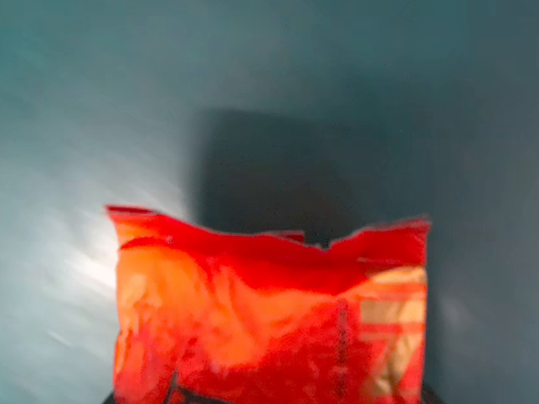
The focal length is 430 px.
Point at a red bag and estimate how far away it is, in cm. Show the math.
Pixel: (272, 339)
Opposite edges: (114, 383), (421, 383)
Apparent size = 421 - 114 = 307 px
True size ≈ 5.2 cm
Depth = focal length * true size / apparent size = 430 * 5.2 / 307 = 7.3 cm
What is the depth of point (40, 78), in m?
0.098
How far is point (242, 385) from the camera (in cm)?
7.0
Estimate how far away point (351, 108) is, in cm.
9.2
